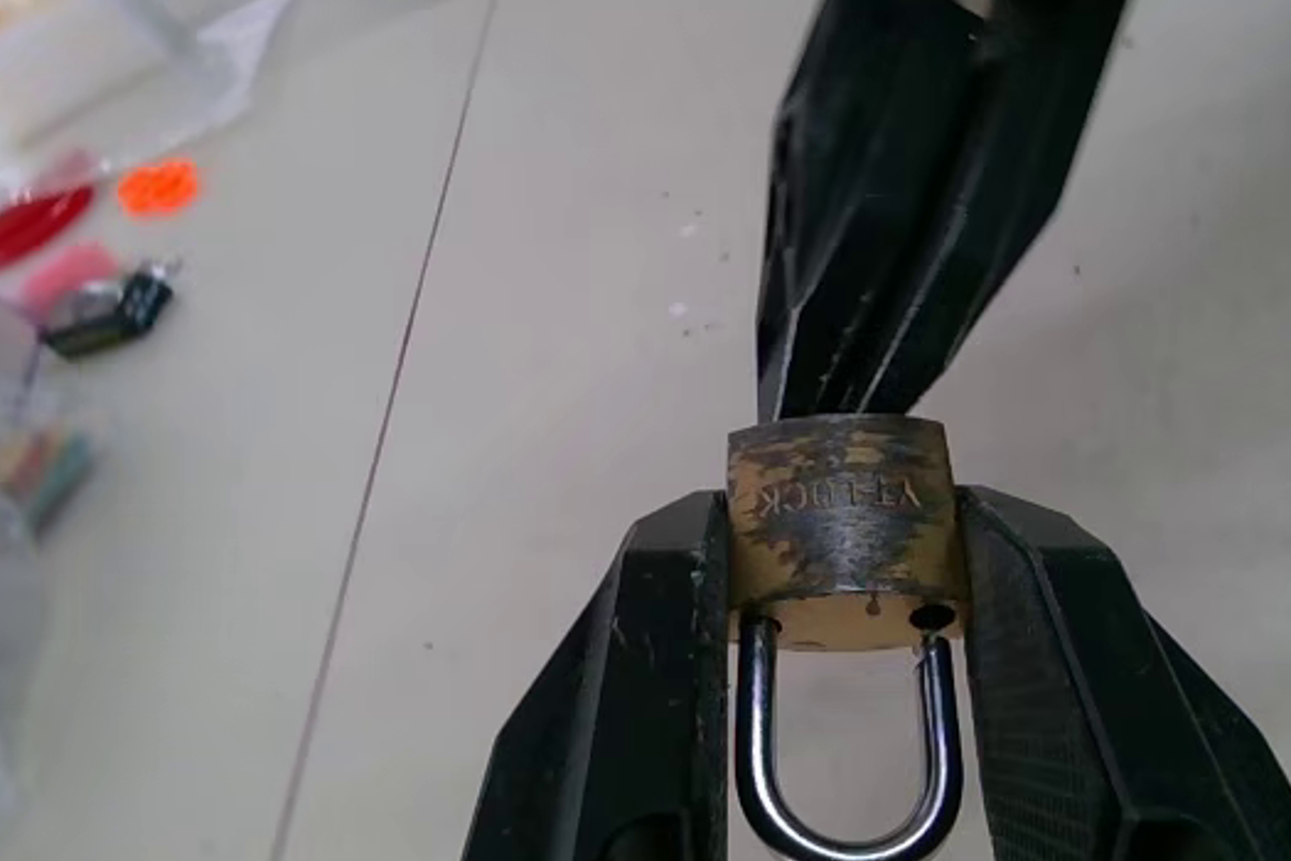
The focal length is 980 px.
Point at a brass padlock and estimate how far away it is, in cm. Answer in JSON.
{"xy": [849, 559], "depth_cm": 9.1}
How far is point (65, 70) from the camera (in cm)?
54.0
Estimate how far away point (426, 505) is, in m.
0.275
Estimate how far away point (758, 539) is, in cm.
9.5
